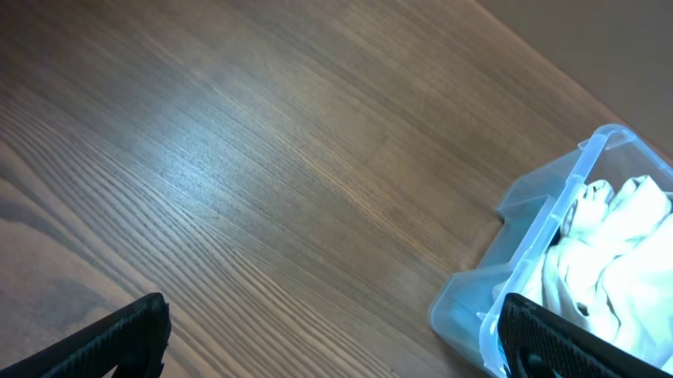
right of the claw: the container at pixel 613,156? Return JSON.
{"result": true}
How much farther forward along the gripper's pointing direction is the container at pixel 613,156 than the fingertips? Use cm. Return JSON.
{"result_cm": 26.0}
